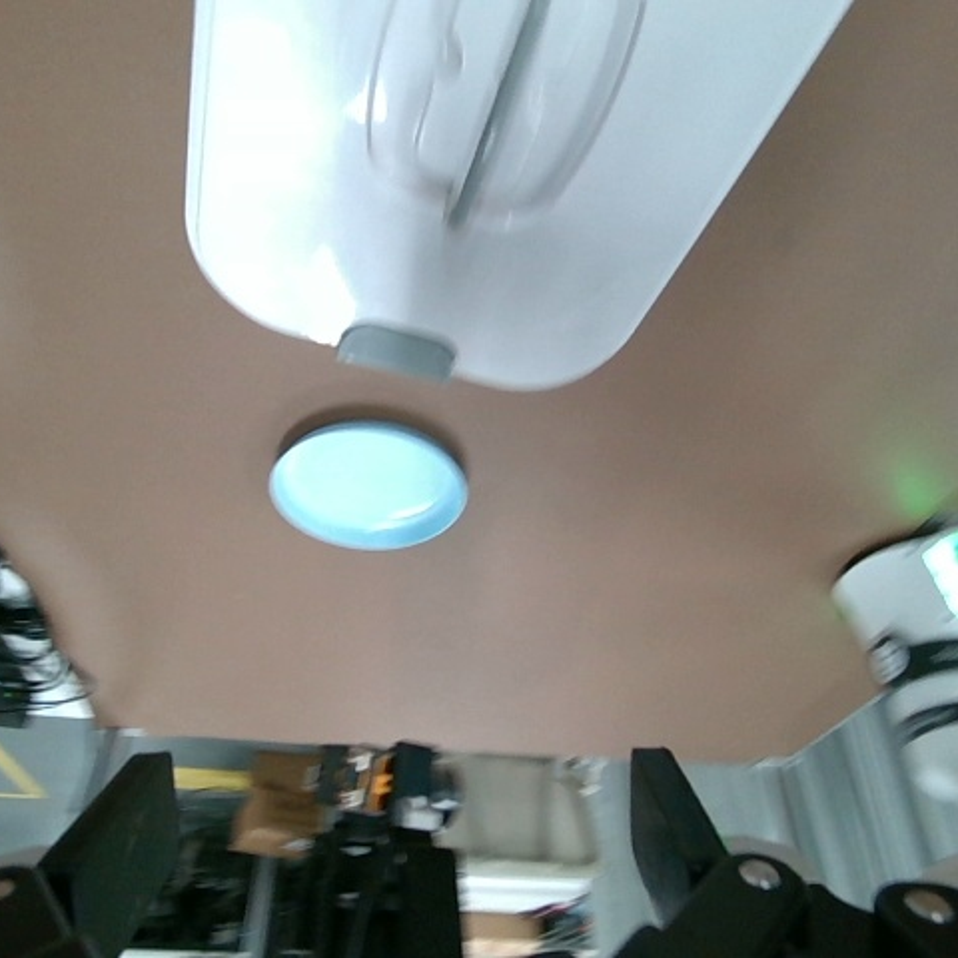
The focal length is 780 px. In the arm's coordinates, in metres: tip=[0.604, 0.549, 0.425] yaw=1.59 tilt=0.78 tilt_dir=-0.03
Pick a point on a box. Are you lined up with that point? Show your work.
Box: at (472, 180)
Going straight down, the gripper lands at: (449, 131)
Error right in the image ≈ 0.011 m
Error up in the image ≈ -0.022 m
Image right, in the arm's axes = (cos(yaw), sin(yaw)) = (cos(1.59), sin(1.59)) = (-0.019, 1.000)
Image up, in the arm's axes = (-sin(yaw), cos(yaw)) = (-1.000, -0.019)
Move = error right × image right + error up × image up = 0.011 × (-0.019, 1.000) + (-0.022) × (-1.000, -0.019) = (0.022, 0.011) m
Goal = tip + move = (0.604, 0.549) + (0.022, 0.011) = (0.626, 0.560) m
Distance to move = √(0.022² + 0.011²) = 0.025 m
Lined up (within 0.02 m)? 0.025 ≥ 0.02, so no
